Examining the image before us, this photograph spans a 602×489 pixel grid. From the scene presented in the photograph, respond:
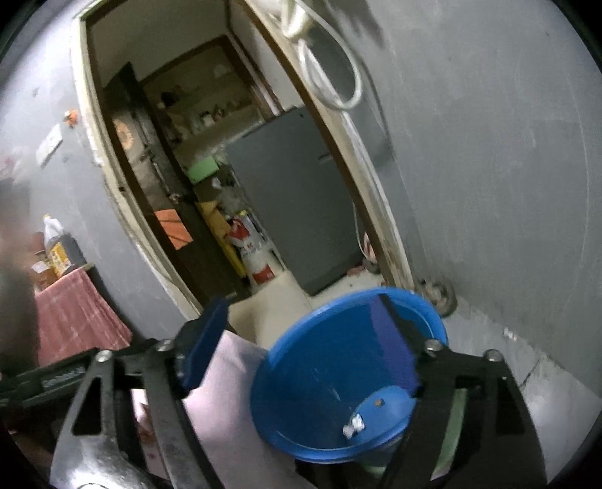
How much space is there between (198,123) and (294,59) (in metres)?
1.422

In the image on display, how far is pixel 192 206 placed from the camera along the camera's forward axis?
54.35 inches

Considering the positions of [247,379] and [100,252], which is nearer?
[247,379]

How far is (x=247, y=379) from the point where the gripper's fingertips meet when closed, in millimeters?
202

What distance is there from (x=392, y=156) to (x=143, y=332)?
105.7cm

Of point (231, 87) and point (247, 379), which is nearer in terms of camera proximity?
point (247, 379)

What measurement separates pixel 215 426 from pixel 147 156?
158.0 centimetres

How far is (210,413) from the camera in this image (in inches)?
6.43

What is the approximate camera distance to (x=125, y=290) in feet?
2.005

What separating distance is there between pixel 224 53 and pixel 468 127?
6.907ft

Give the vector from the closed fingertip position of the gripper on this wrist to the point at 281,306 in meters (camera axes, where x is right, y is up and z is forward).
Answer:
(-0.085, -0.339, 1.134)

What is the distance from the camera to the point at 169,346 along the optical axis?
0.268ft

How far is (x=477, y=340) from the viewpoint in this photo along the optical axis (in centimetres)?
49.5

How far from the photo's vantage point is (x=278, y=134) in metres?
0.963

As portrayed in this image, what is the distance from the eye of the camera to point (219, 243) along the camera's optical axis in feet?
5.055

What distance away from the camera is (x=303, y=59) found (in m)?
0.452

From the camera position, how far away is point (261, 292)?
1526 millimetres

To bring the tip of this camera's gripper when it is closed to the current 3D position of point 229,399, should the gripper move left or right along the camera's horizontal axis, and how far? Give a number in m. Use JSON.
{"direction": "left", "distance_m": 0.072}

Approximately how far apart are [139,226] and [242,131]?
1443 millimetres

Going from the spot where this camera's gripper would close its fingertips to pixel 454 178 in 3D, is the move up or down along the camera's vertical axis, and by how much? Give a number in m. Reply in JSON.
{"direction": "up", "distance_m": 0.191}

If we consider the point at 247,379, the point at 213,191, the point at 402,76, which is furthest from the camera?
the point at 213,191

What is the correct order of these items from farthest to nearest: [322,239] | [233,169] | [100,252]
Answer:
[322,239] > [233,169] > [100,252]

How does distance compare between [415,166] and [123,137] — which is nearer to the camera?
[415,166]

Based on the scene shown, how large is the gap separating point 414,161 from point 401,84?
0.778 feet

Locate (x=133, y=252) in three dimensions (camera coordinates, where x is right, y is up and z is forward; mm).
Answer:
(-518, -43, 600)

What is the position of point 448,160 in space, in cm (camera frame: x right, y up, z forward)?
(37.6, 19.5, 45.9)

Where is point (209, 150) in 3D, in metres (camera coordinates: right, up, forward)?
(-0.730, 0.739, 1.727)
